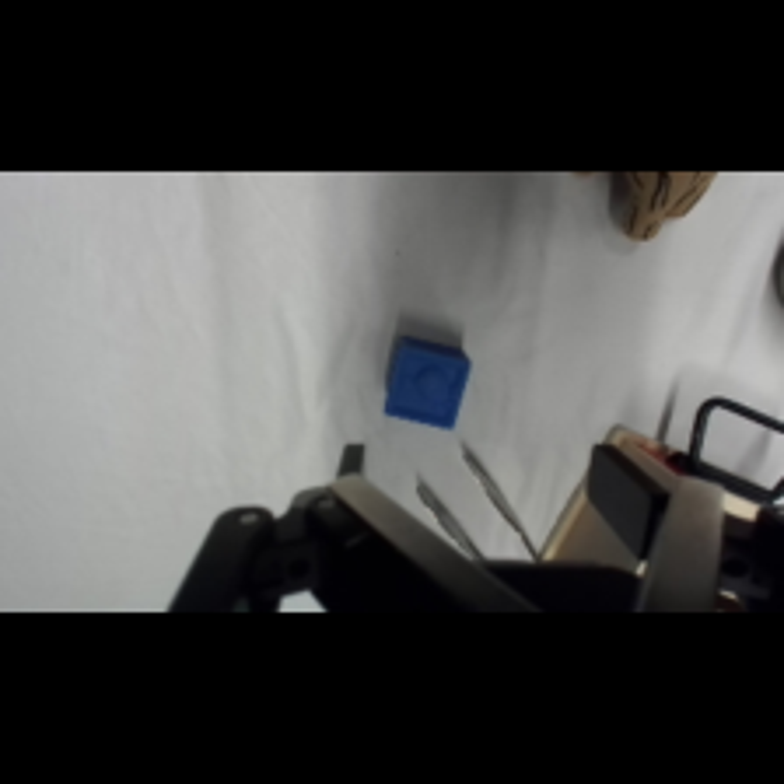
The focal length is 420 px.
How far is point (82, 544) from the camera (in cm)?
41.9
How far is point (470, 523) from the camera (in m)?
0.403
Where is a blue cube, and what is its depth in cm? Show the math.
Pixel: (428, 383)
Opposite edges: (393, 374), (464, 392)
Apparent span = √((464 − 393)² + (392 − 374)²) = 73 px
True span ≈ 5.6 cm
Depth = focal length × true span ÷ apparent span = 420 × 5.6 ÷ 73 = 32.2 cm
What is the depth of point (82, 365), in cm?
37.1
